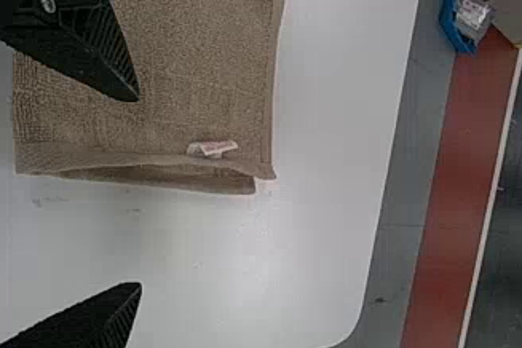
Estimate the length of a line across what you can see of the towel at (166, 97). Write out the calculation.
True span ≈ 17.3 cm
Opposite edges: (13, 97), (272, 97)
Span in the image = 272 - 13 = 259 px
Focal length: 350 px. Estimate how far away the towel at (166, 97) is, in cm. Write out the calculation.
Depth = focal length * true span / span in the image = 350 * 17.3 / 259 = 23.4 cm
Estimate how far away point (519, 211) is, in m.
2.992
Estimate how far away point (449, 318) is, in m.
2.432
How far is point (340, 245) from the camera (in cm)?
36.7
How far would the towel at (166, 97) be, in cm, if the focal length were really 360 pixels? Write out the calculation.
Depth = focal length * true span / span in the image = 360 * 17.3 / 259 = 24.0 cm
